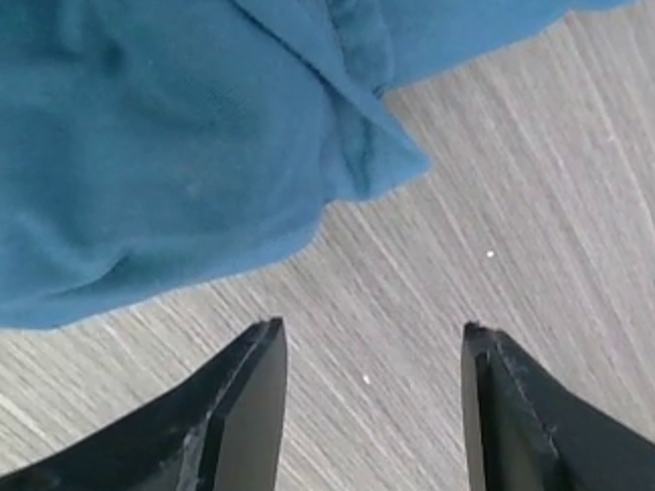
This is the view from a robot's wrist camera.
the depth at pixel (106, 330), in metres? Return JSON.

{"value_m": 0.246}

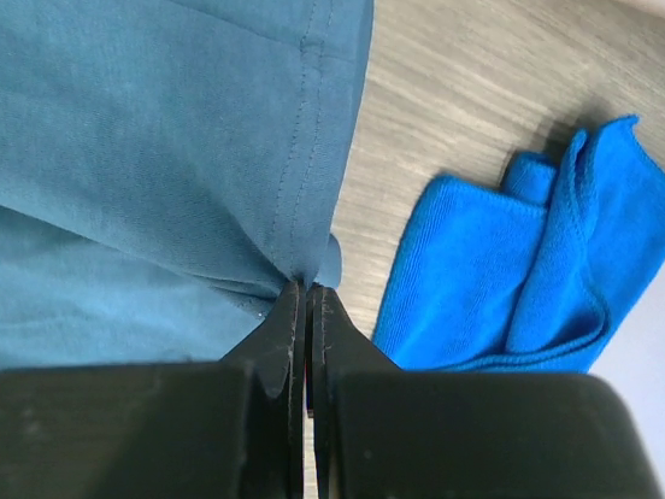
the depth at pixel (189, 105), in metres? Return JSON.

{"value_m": 0.166}

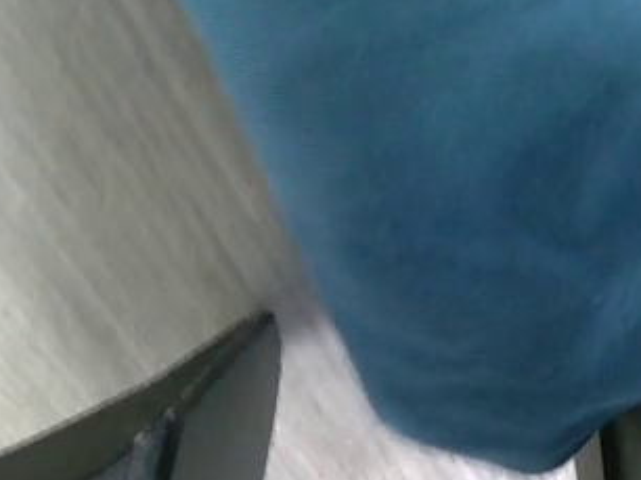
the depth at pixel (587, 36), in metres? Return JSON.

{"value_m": 0.086}

